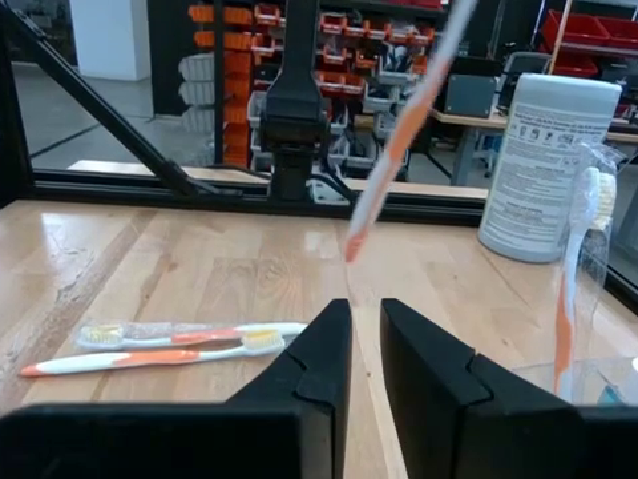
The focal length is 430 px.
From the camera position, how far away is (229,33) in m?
2.311

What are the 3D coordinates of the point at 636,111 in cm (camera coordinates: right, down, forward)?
(184.5, -74.6, 246.5)

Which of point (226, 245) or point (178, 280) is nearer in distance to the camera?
point (178, 280)

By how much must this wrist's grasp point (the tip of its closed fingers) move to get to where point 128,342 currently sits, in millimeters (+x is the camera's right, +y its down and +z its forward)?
(-160, 61, 226)

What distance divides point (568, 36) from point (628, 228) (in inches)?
73.34

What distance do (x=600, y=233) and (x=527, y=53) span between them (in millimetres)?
3754

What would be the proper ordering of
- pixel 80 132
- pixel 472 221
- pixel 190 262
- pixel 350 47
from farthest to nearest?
1. pixel 80 132
2. pixel 350 47
3. pixel 472 221
4. pixel 190 262

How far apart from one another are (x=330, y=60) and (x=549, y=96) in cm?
173.7

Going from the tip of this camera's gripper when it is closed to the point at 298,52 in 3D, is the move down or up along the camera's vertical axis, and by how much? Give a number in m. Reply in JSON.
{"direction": "up", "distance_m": 0.249}

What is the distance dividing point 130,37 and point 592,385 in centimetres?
527.6

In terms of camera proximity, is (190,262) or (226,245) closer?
(190,262)

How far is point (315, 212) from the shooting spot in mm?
596

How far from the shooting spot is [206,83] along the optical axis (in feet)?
8.126

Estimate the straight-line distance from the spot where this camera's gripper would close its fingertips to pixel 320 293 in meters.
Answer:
0.320

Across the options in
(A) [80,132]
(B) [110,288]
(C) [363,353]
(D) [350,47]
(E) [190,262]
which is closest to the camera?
(C) [363,353]

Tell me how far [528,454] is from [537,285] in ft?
1.619

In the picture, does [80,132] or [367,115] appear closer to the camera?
[367,115]

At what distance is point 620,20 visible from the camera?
3597 millimetres

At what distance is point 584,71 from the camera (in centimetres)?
370.0

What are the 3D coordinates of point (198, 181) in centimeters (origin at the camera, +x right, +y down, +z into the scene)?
(-16.5, -7.9, 59.2)

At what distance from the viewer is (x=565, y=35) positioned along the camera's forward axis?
3.563 meters

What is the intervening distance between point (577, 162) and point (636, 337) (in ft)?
0.630

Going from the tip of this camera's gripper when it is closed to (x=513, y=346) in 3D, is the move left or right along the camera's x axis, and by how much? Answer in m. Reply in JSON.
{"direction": "right", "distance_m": 0.161}

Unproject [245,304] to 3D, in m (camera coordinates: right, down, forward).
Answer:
(-0.068, 0.060, 0.399)

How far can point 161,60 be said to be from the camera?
359.0 centimetres

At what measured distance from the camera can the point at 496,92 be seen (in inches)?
83.80

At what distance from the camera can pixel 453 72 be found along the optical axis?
2.021 meters
